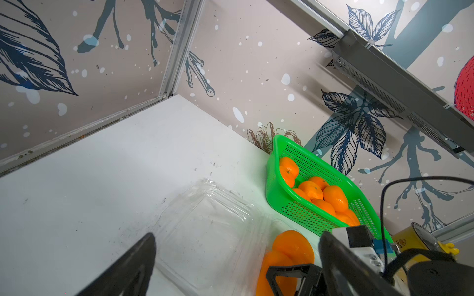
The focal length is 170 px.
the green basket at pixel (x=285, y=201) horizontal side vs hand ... Right
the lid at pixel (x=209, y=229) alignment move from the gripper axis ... 5 cm to the left; 19 cm down
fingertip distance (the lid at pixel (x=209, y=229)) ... 24 cm
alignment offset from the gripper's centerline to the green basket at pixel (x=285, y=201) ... 12 cm to the right; 21 cm down
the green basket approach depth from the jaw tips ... 24 cm
